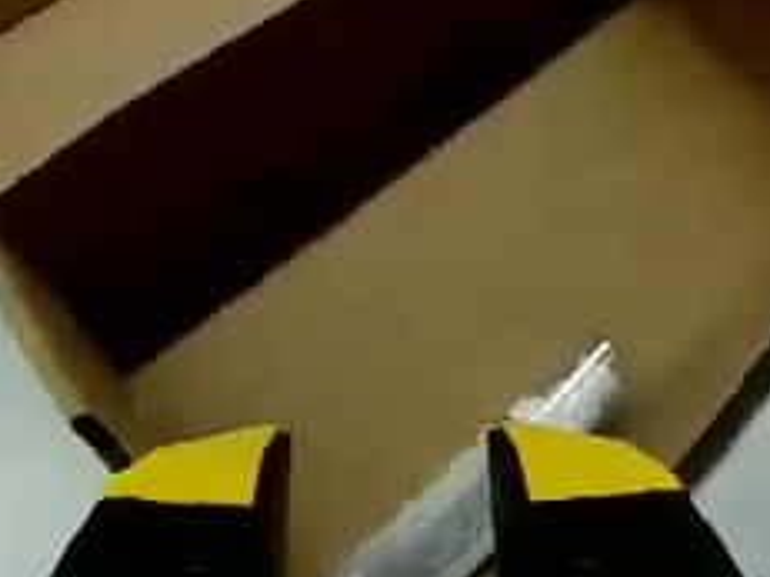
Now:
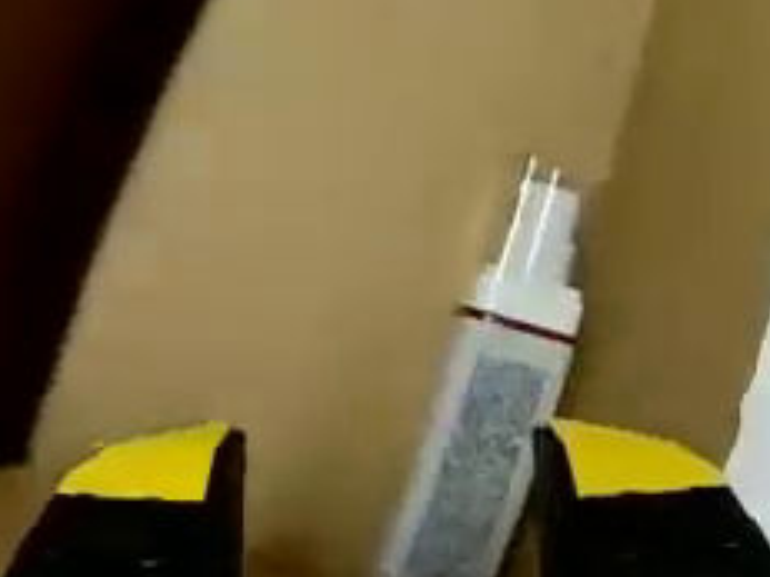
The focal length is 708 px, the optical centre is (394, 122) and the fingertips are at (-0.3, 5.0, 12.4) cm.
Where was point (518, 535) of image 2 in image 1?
[475, 575]
